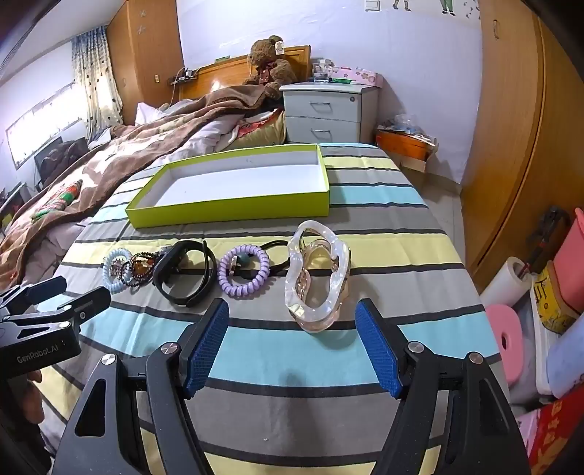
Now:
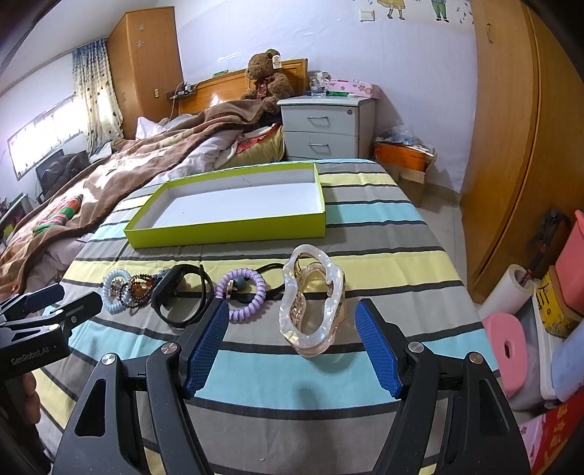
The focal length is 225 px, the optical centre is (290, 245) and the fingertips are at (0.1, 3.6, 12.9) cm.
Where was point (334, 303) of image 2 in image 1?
[340, 277]
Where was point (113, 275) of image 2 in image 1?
[113, 255]
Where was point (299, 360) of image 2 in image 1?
[303, 335]
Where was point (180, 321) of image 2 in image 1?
[183, 297]
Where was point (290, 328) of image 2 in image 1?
[296, 301]
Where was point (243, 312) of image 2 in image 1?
[246, 288]
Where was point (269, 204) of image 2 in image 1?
[272, 183]
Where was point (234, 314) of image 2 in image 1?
[238, 289]
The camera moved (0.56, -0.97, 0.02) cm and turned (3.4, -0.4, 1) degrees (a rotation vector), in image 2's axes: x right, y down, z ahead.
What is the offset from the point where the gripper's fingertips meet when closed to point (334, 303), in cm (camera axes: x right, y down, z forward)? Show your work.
In image 1: (340, 277)
Lens distortion: too large to triangulate
Depth by eye ≈ 15.0 cm
Right of the camera ≈ 3.1 cm
Down from the camera ≈ 4.0 cm
From the fingertips = (right, down, depth) − fingertips = (3.1, 4.0, 15.0) − (0.1, 3.6, 12.9) = (3.0, 0.4, 2.1) cm
Between the fingers? no
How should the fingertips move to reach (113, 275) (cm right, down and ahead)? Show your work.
In image 1: (113, 255)
Lens distortion: too large to triangulate
Depth by eye ≈ 21.3 cm
Right of the camera ≈ -21.9 cm
Down from the camera ≈ 3.7 cm
From the fingertips = (right, down, depth) − fingertips = (-21.9, 3.7, 21.3) − (0.1, 3.6, 12.9) = (-22.0, 0.1, 8.4) cm
Between the fingers? no
